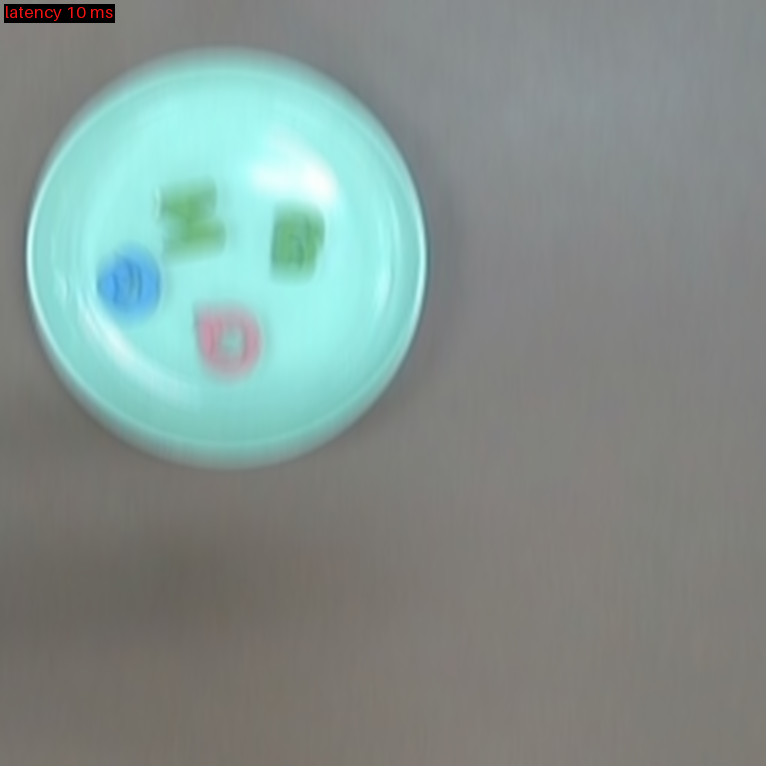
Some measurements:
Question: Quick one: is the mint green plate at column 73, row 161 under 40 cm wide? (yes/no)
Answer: yes

